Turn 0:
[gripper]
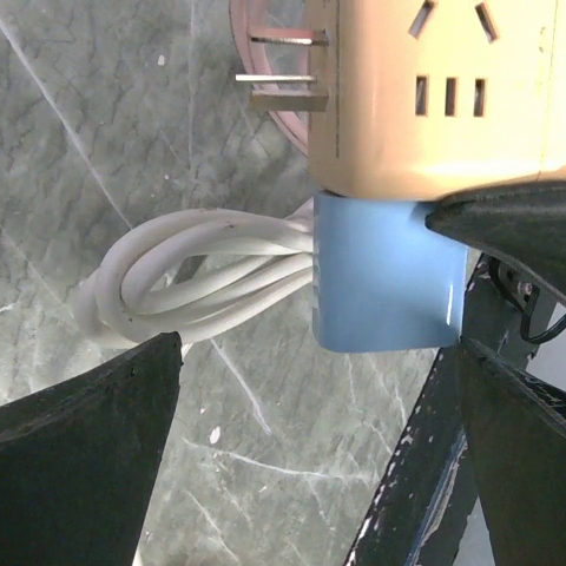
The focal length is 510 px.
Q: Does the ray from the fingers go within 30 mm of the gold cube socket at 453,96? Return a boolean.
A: False
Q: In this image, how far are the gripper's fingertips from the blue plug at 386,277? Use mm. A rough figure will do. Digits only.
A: 34
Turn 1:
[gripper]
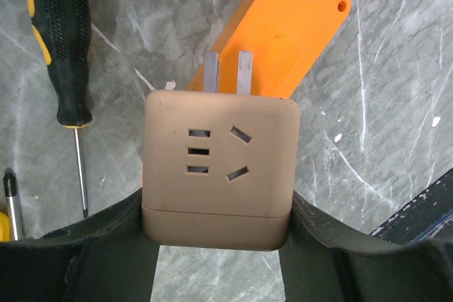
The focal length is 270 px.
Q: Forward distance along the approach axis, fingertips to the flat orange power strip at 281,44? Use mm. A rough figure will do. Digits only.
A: 61
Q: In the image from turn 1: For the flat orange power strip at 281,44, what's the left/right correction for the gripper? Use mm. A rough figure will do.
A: right by 33
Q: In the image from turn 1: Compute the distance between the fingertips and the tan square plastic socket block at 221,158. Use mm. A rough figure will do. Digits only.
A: 60
